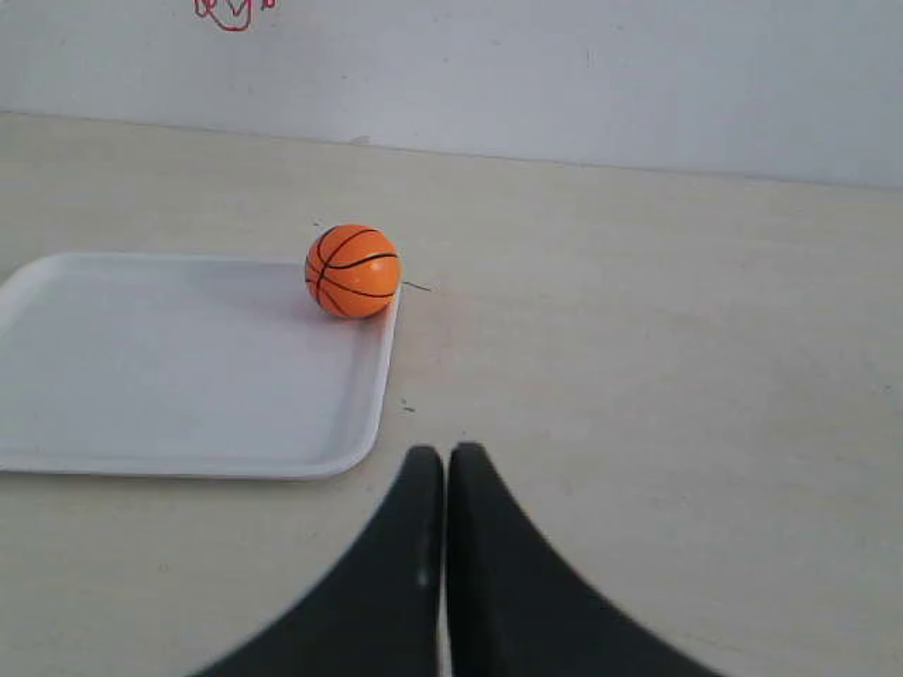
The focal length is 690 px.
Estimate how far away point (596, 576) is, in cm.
30.2
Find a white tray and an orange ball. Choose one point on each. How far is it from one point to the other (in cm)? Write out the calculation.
White tray: at (168, 382), depth ≈ 40.0 cm
Orange ball: at (353, 271), depth ≈ 41.4 cm
Difference across the image ≈ 12.2 cm
Depth difference = 41.4 − 40.0 = 1.4 cm
Distance = √(difference across the image² + depth difference²) = √(12.2² + 1.4²) = 12.3 cm
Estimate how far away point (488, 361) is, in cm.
41.8
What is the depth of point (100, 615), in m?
0.286
